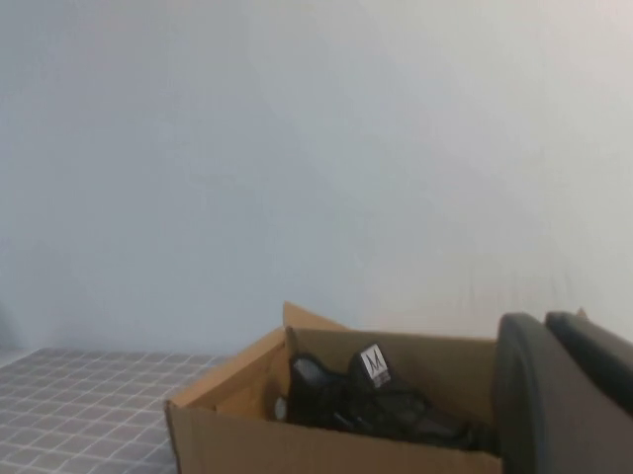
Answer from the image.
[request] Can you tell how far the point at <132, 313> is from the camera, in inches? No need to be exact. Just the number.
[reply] 42
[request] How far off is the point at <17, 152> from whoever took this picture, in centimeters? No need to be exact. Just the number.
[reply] 107
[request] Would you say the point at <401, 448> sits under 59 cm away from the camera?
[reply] Yes
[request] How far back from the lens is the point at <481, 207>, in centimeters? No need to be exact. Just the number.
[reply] 78
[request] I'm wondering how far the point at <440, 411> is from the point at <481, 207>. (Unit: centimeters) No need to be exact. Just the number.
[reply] 28
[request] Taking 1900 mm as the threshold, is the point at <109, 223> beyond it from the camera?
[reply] No
